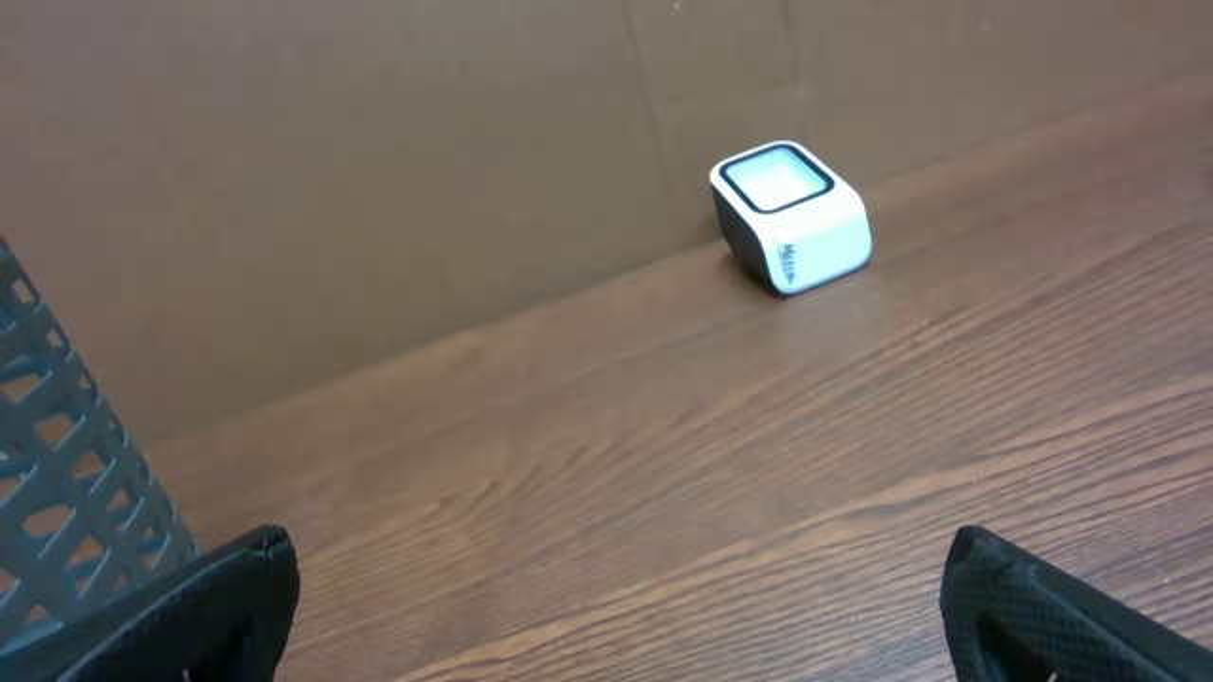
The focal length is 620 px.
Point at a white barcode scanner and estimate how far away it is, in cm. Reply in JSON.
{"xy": [789, 207], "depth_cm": 48.3}
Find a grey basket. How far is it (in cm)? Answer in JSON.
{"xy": [95, 537], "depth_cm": 25.0}
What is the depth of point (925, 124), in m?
0.63
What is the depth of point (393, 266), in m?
0.60
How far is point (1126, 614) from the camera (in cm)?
6.4
